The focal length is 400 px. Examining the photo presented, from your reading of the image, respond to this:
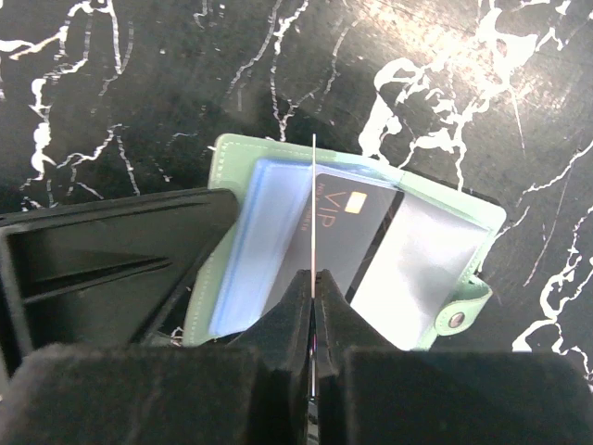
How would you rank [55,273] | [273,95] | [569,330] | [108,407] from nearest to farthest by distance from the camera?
[108,407] → [55,273] → [273,95] → [569,330]

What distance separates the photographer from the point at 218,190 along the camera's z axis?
16.3cm

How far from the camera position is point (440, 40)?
184 millimetres

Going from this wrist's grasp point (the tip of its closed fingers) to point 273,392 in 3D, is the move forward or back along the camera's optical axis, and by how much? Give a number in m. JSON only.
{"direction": "back", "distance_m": 0.104}

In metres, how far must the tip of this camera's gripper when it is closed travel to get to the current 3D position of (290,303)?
0.04

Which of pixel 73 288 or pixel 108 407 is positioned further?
pixel 73 288

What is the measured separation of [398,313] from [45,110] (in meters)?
0.23

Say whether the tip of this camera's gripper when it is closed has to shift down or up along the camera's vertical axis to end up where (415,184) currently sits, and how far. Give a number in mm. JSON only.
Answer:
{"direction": "up", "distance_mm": 40}

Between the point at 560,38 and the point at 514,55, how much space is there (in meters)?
0.02

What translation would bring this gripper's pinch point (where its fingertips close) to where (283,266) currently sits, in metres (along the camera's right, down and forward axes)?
(-0.012, 0.001, 0.049)

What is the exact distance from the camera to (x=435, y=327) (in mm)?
222

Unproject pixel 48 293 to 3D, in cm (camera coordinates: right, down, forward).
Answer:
(-7.8, 2.2, 12.9)

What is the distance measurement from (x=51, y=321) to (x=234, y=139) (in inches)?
3.62

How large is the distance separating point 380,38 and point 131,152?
144 millimetres

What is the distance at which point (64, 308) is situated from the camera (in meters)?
0.14

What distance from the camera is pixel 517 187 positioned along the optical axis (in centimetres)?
20.2

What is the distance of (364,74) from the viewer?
194mm

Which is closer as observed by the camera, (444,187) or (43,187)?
(444,187)

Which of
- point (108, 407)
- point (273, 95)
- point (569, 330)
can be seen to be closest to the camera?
point (108, 407)

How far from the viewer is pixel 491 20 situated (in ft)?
0.58

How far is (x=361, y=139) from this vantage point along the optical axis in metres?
0.20

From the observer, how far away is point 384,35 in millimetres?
186

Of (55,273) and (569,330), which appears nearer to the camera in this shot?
(55,273)

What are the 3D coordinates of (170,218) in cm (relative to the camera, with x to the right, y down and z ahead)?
(-4.7, -0.2, 15.2)

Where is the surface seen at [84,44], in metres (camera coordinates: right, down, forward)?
(-0.107, -0.091, 0.209)

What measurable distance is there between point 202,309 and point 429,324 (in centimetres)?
12.6

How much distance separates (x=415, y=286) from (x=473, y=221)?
0.05 metres
